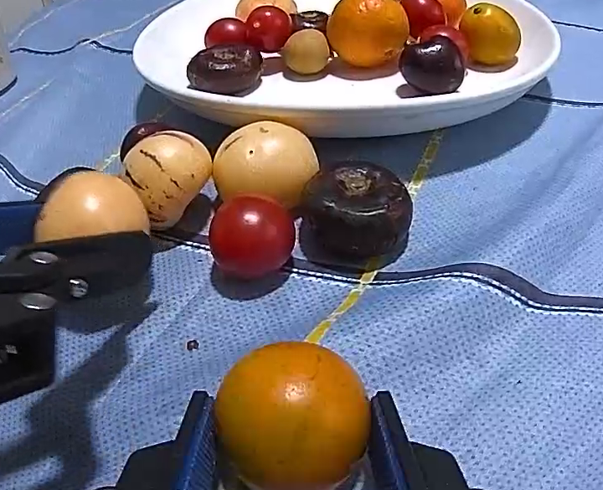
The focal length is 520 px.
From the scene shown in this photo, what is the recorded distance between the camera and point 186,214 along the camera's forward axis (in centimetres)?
21.5

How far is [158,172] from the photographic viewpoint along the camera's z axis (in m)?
0.18

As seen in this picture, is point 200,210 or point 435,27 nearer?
point 200,210

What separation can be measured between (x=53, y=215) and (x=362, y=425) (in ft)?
0.39

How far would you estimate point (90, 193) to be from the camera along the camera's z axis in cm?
16.1

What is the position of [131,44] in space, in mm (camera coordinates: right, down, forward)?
(-144, -172, 401)

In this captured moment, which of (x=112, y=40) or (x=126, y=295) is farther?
(x=112, y=40)

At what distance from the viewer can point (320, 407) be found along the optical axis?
0.10m

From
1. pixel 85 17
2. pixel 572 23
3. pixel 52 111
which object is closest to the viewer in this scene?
pixel 52 111

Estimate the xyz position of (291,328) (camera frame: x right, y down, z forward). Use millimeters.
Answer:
(-3, 27, 166)

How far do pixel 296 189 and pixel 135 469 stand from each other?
0.13 meters

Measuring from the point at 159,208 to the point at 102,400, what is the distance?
74mm

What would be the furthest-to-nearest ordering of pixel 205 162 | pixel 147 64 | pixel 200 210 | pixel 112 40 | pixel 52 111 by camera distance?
pixel 112 40 → pixel 52 111 → pixel 147 64 → pixel 200 210 → pixel 205 162

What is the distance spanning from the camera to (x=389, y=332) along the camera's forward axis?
0.526 ft

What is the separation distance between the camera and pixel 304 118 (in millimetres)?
208

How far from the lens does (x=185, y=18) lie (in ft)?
1.09

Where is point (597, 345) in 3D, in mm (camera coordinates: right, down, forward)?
(96, 31, 145)

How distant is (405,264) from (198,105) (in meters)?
0.12

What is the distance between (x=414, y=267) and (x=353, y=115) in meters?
0.07

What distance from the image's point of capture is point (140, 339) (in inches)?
6.63

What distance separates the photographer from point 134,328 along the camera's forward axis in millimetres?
172

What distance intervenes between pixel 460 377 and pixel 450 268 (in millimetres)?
46

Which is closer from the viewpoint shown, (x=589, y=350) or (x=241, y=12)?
(x=589, y=350)
